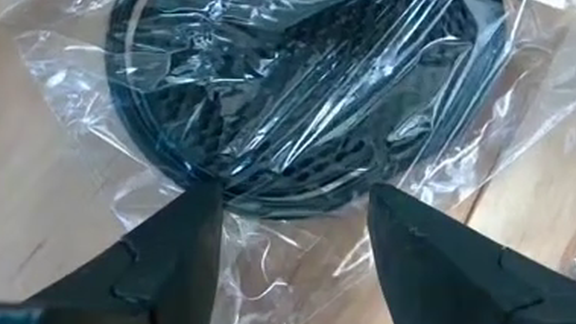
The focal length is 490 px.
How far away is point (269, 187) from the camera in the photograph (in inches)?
4.25

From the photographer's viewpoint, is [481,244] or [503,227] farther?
[503,227]

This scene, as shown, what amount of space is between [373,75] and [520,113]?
4.3cm

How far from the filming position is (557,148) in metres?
0.134

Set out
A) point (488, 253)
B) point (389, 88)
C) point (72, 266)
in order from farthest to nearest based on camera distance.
1. point (389, 88)
2. point (72, 266)
3. point (488, 253)

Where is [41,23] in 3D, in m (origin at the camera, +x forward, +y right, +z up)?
(0.101, -0.054, 0.030)

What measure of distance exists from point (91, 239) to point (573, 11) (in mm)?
141

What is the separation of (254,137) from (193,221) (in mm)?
30

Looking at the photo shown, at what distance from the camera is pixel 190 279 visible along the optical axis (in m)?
0.075

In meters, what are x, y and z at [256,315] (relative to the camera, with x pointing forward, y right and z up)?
(0.104, -0.007, -0.032)

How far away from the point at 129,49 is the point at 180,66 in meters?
0.012

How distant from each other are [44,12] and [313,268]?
0.081 meters

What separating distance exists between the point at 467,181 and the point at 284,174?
1.84 inches

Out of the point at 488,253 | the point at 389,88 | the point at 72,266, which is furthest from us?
the point at 389,88

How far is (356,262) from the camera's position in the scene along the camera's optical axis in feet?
0.365

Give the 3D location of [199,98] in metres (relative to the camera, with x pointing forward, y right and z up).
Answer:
(0.107, -0.020, 0.014)

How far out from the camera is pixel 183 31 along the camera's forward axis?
109 millimetres

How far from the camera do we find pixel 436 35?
0.124 meters

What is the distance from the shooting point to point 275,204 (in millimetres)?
108

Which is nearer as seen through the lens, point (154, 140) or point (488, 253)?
point (488, 253)

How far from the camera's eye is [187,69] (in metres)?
0.108

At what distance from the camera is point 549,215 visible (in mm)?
130

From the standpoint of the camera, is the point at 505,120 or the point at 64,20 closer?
the point at 64,20
